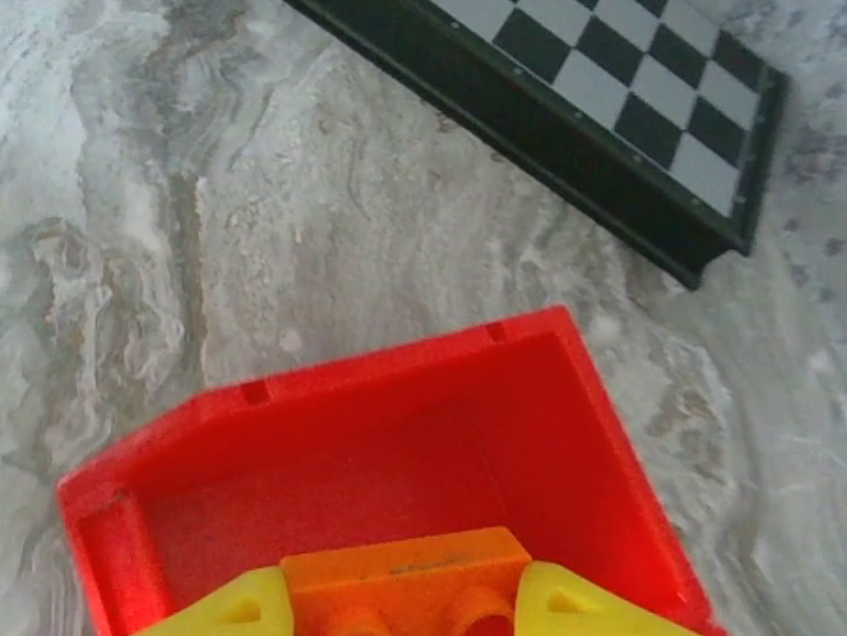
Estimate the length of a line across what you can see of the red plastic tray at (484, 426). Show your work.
Physical size ≈ 18.9 cm
Opposite edges: (70, 475), (643, 475)
Apparent size = 643 − 70 = 573 px
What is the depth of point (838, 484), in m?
0.405
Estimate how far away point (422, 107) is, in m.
0.401
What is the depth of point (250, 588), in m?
0.085
